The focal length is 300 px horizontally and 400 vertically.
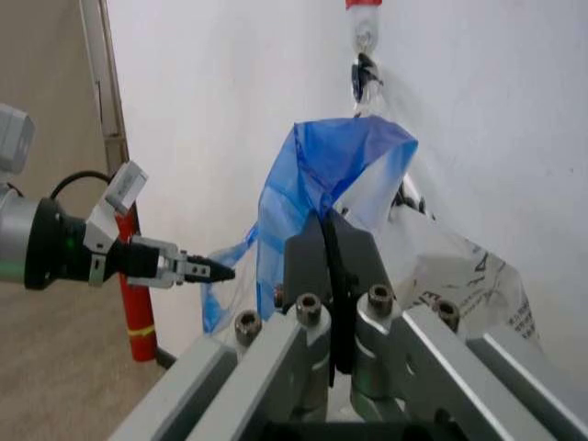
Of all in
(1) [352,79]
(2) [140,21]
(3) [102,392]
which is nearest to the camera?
(1) [352,79]

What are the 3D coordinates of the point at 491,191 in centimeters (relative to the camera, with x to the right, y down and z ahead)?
(26.1, -2.9, 38.4)

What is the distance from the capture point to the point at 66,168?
6.087ft

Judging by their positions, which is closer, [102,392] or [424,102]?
[424,102]

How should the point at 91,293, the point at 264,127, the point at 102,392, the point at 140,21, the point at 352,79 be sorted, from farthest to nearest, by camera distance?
the point at 91,293
the point at 102,392
the point at 140,21
the point at 264,127
the point at 352,79

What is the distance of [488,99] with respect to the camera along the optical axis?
0.371 m

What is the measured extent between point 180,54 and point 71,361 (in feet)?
3.149

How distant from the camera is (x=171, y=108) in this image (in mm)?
754

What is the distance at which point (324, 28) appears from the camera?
48.2 centimetres

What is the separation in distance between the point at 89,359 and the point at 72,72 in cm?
144.5

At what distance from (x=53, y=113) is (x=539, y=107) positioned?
2278 millimetres

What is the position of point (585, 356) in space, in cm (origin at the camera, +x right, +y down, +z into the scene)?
(35.3, 12.1, 35.4)

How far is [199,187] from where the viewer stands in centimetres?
73.8

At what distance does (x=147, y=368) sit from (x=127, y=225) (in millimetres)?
377

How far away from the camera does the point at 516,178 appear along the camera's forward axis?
366 millimetres

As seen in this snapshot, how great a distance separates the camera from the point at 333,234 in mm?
120

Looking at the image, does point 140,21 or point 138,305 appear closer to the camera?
point 140,21

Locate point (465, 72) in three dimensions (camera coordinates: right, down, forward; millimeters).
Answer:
(225, -144, 380)

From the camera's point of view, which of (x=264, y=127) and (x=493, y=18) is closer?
(x=493, y=18)

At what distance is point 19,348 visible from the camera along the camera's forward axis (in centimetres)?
119.3

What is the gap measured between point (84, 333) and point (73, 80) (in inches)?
49.52

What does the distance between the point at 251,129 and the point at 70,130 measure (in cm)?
182.1

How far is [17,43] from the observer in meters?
1.642
